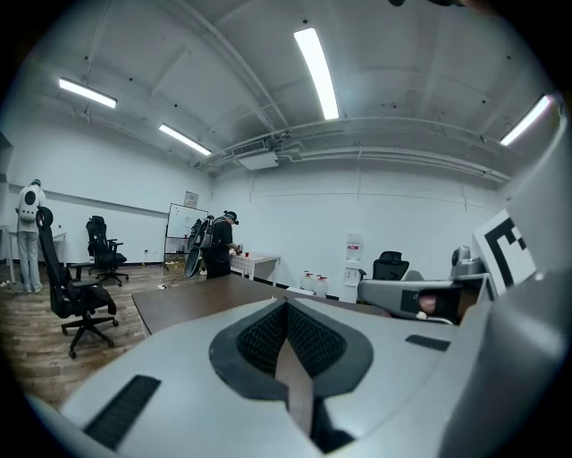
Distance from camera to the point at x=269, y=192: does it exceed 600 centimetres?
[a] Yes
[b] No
[b]

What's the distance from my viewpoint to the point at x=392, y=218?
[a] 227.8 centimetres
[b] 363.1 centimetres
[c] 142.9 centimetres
[a]

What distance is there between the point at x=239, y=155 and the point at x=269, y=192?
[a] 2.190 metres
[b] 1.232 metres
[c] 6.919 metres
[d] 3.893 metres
[b]

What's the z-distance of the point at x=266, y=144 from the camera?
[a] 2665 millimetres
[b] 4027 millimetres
[a]

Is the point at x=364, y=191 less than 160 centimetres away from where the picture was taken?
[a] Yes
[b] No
[b]

